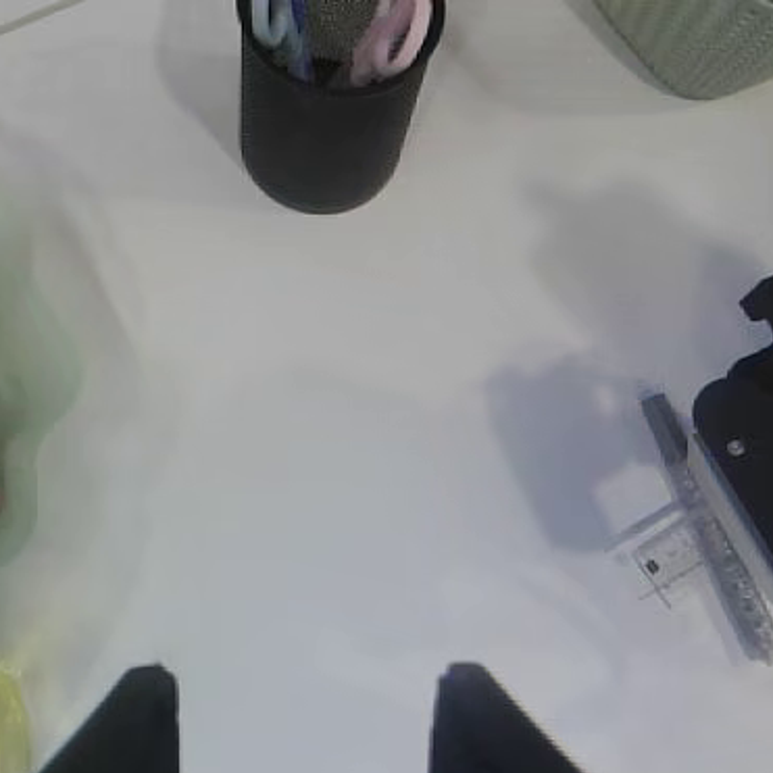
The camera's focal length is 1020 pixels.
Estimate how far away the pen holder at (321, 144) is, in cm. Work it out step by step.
True span ≈ 7.6 cm
Edge pixels: (240, 107), (413, 107)
Span in the image = 413 - 240 = 173 px
Depth = focal length · true span / span in the image = 1020 · 7.6 / 173 = 44.8 cm
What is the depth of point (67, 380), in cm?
42.5
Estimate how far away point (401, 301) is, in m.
0.493
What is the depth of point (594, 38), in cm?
53.2
